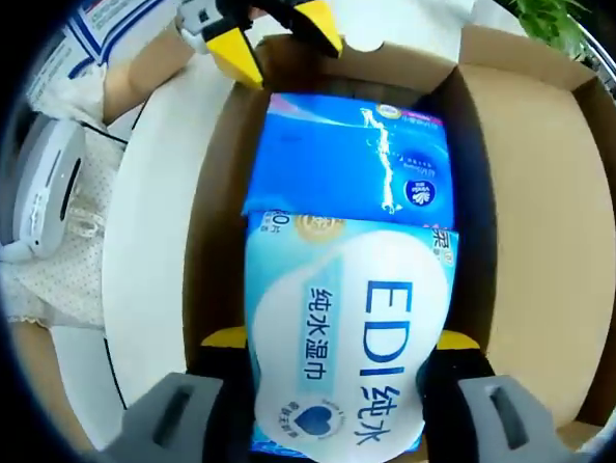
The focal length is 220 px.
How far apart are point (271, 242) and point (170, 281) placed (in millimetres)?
174

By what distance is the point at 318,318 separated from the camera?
0.220 ft

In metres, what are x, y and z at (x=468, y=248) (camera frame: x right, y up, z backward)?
(0.098, -0.011, -0.108)

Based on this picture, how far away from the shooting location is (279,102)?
139 mm

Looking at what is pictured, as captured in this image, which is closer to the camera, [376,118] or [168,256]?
[376,118]

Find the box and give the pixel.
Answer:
(532,186)

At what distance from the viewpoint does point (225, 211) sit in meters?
0.121

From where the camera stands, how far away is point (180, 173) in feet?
0.660

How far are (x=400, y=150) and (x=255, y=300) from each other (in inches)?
4.84

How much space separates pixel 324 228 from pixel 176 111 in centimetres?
28.2

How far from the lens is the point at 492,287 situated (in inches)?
3.26

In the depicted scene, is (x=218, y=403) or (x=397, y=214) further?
(x=397, y=214)

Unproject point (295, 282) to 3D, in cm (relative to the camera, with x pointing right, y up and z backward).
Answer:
(-0.4, -1.7, -7.0)

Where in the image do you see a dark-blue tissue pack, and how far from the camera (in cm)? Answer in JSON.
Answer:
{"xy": [356, 159], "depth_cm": 12.7}

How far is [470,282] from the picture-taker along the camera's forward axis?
0.332 ft

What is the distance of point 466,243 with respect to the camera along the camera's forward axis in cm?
11.1

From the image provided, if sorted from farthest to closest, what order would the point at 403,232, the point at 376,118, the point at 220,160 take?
the point at 376,118 > the point at 220,160 > the point at 403,232

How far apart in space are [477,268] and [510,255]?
0.074 feet

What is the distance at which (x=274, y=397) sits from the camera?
6.3cm
